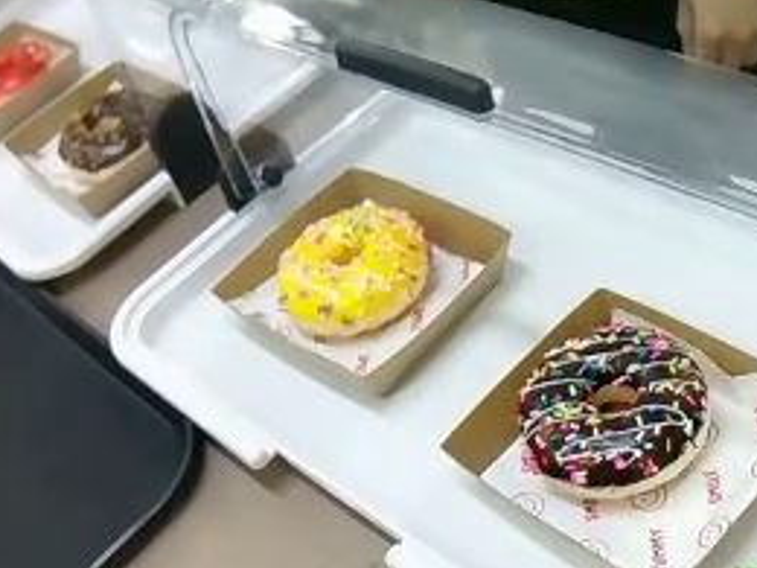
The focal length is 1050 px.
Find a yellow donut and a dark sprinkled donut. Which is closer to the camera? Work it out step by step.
Yellow donut: pixel (353, 272), depth ~ 60.6 cm
Dark sprinkled donut: pixel (609, 412), depth ~ 50.1 cm
Compare the depths: 50.1 < 60.6
Closer: dark sprinkled donut
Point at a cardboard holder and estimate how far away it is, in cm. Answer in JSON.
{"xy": [461, 231], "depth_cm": 63.0}
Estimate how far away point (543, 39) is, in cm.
48.2
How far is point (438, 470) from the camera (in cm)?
54.1
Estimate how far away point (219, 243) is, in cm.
68.0
